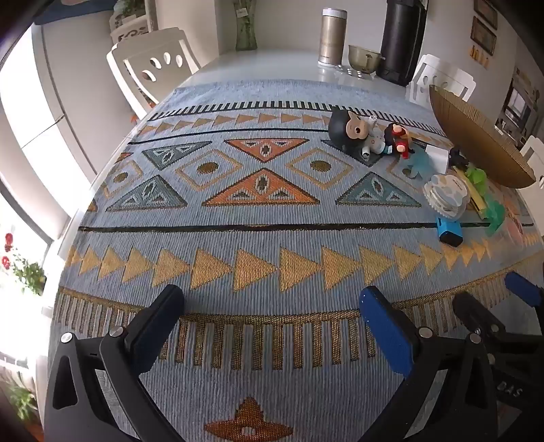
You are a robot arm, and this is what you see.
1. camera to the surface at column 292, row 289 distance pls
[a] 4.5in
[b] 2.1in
[a] 4.5in
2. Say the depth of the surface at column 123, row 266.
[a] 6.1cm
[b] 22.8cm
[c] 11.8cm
[c] 11.8cm
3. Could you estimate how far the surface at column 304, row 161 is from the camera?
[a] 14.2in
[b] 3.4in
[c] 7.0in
[c] 7.0in
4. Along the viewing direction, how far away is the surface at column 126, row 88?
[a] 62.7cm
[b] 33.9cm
[b] 33.9cm
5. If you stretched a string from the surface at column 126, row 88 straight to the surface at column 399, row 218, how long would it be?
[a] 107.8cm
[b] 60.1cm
[b] 60.1cm
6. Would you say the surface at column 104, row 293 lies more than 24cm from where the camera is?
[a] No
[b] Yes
[a] No
